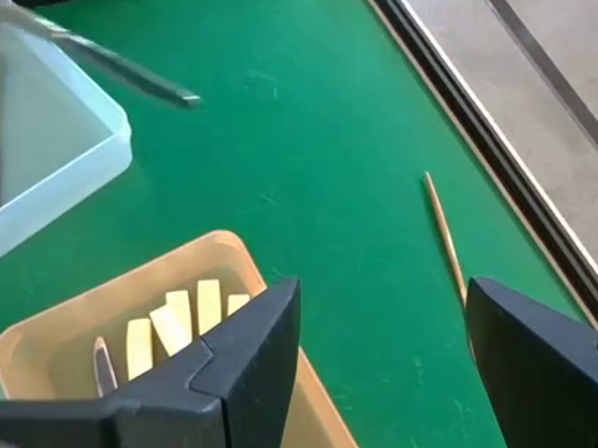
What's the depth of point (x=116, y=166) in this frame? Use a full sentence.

The range from the camera to point (x=116, y=166) is 0.452 m.

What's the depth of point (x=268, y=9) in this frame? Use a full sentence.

The range from the camera to point (x=268, y=9) is 0.576 m.

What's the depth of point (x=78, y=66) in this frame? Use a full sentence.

The range from the camera to point (x=78, y=66) is 0.519 m.

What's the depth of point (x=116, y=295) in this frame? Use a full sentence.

The range from the camera to point (x=116, y=295) is 0.398 m.

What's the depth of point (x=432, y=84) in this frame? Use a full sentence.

The range from the camera to point (x=432, y=84) is 0.549 m.

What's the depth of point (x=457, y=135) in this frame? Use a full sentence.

The range from the camera to point (x=457, y=135) is 0.526 m.

